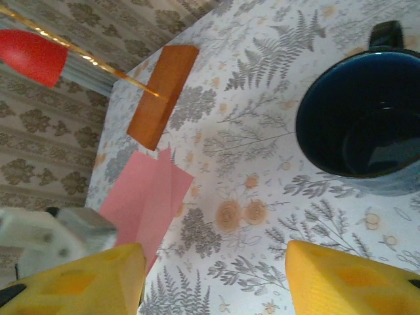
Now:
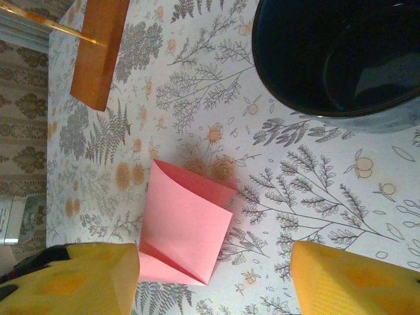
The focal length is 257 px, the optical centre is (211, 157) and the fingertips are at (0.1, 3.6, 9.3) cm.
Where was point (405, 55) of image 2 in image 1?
[407, 139]
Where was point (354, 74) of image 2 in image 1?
[368, 149]
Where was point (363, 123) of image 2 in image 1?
[372, 184]
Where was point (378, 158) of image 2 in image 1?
[383, 215]
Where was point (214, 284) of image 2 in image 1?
[235, 313]
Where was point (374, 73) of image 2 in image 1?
[383, 150]
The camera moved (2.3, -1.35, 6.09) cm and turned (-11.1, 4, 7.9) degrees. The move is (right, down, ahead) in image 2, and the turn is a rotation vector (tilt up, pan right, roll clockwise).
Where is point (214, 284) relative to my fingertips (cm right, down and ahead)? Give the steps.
Match in image 1: (235, 313)
Lens distortion: small
With the camera's turn undone = (235, 313) rotated by (11.1, -4, -7.9) degrees = (232, 248)
Disparity in y = 248 - 284 = -36 px
Pixels from centre = 248 - 157 = 91 px
Depth = (focal length * move down - pixels from centre * move ahead) / disparity = (257 * (-1.35) - 91 * 6.09) / (-36) = (-346.95 - 554.19) / (-36) = -901.14 / (-36) = 25.0 cm
Right of the camera = (x - centre x) * depth / focal length = (214 - 211) * 25.0 / 257 = 0.3 cm
Down from the camera = (y - centre y) * depth / focal length = (284 - 157) * 25.0 / 257 = 12.4 cm
From the fingertips = (right, down, depth) - fingertips = (0.3, 12.4, 25.0) - (0.1, 3.6, 9.3) = (0.2, 8.8, 15.7) cm
Would closing now pinch that exact spot? no
